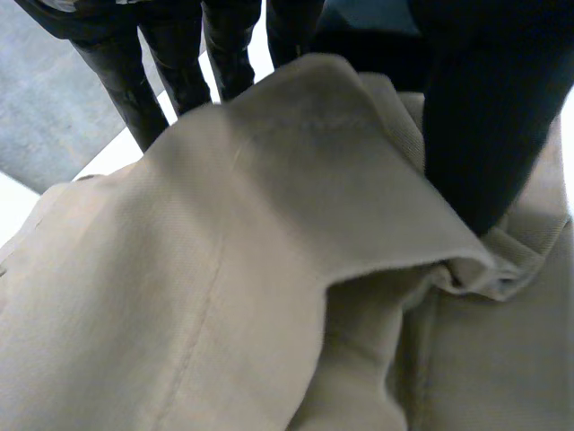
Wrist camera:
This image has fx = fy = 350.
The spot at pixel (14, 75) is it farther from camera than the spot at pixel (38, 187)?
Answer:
No
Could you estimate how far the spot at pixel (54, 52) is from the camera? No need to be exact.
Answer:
19 inches
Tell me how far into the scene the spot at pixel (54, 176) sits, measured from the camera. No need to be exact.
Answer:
22 inches
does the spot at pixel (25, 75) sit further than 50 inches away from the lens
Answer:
No
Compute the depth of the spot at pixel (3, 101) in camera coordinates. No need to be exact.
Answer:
20 inches
